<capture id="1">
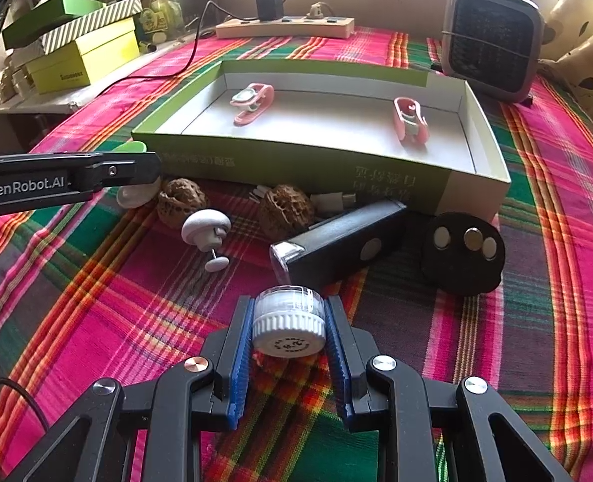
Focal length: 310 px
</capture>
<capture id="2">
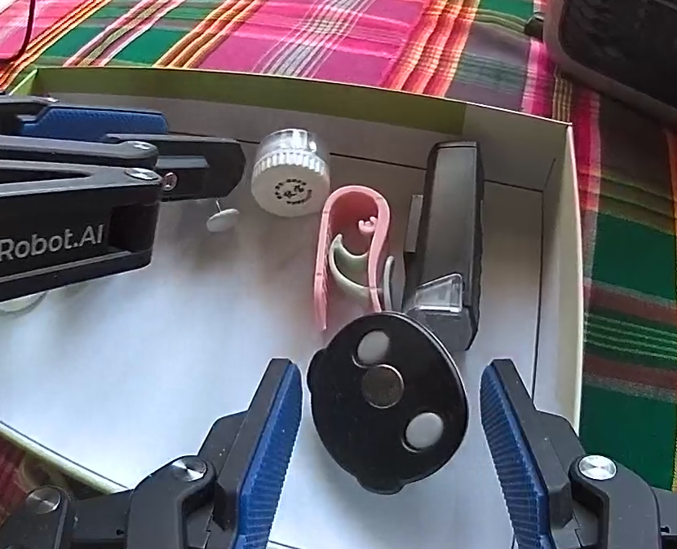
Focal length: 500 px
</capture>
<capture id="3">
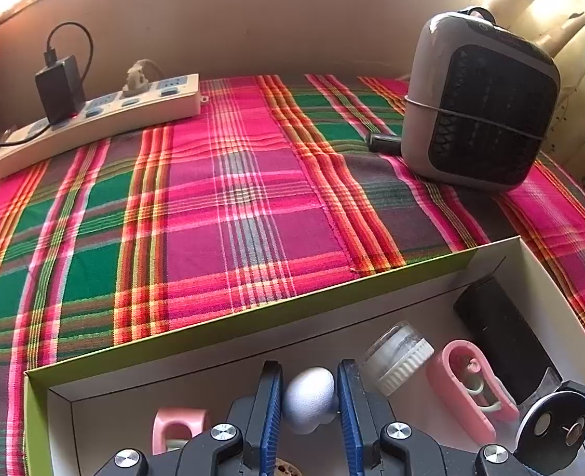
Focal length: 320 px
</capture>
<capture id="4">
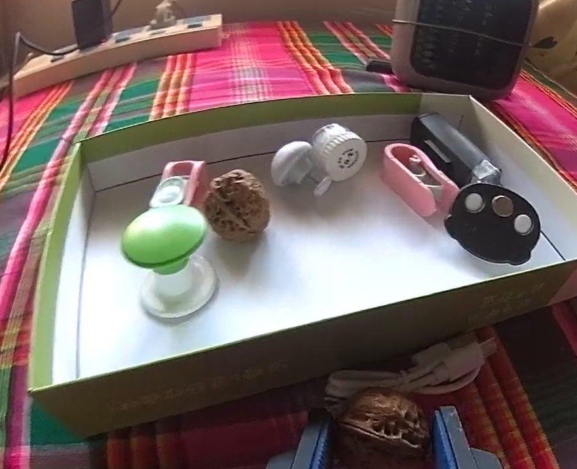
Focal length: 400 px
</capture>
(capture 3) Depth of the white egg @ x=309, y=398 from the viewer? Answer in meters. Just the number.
0.098

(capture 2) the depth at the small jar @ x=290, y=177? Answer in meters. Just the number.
0.163

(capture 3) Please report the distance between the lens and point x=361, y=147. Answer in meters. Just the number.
0.260

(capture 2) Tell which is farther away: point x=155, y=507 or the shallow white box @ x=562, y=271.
shallow white box @ x=562, y=271

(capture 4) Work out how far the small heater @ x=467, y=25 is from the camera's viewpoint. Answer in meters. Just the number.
0.280

